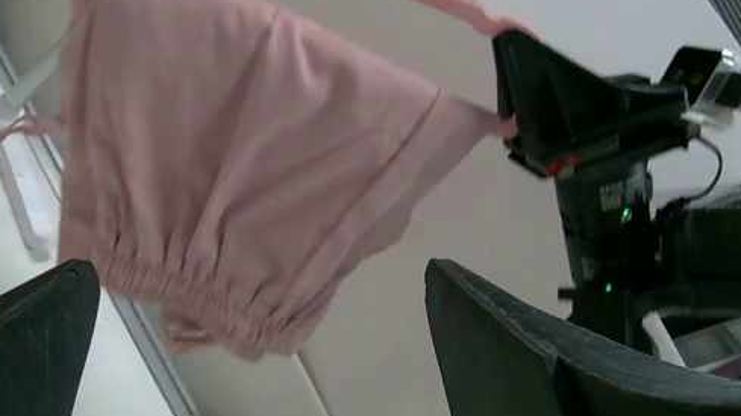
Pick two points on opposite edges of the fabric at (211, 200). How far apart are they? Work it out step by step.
Real size: about 21.4 cm
Edges: (159, 305), (304, 19)
Size in pixels = sqrt((304 - 159)^2 + (305 - 19)^2) = 321 px
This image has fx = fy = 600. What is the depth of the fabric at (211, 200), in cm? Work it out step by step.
Depth = focal length * real size / size in pixels = 600 * 21.4 / 321 = 40.0 cm
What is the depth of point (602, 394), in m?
0.068
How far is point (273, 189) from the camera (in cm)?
38.2
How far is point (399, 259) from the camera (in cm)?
74.8
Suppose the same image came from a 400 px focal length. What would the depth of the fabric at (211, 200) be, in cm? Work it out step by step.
Depth = focal length * real size / size in pixels = 400 * 21.4 / 321 = 26.7 cm
